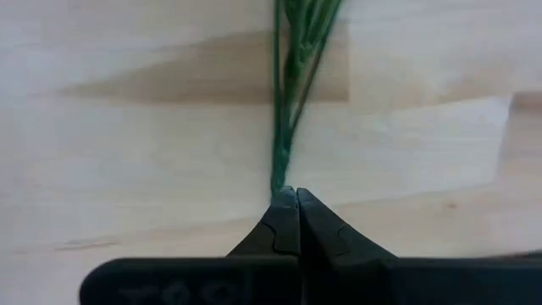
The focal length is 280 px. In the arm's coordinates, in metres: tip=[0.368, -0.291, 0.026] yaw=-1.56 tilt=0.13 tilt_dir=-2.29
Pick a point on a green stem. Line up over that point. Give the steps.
Green stem: at (279, 152)
Going straight down, the gripper lands at: (290, 178)
Gap right in the image ~ -0.006 m
Gap up in the image ~ 0.013 m
Image right, in the arm's axes = (cos(yaw), sin(yaw)) = (cos(-1.56), sin(-1.56)) = (0.011, -1.000)
Image up, in the arm's axes = (-sin(yaw), cos(yaw)) = (1.000, 0.011)
Move = gap right * image right + gap up * image up = -0.006 * (0.011, -1.000) + 0.013 * (1.000, 0.011) = (0.013, 0.006) m
New position = tip + move = (0.368, -0.291) + (0.013, 0.006) = (0.381, -0.285) m
Length of the move = sqrt(0.013**2 + 0.006**2) = 0.014 m
Lined up before the move (within 0.02 m)? 0.014 < 0.02, so yes
